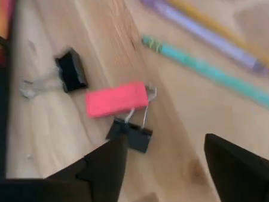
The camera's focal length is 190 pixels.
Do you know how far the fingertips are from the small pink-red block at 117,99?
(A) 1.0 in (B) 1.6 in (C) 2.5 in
C
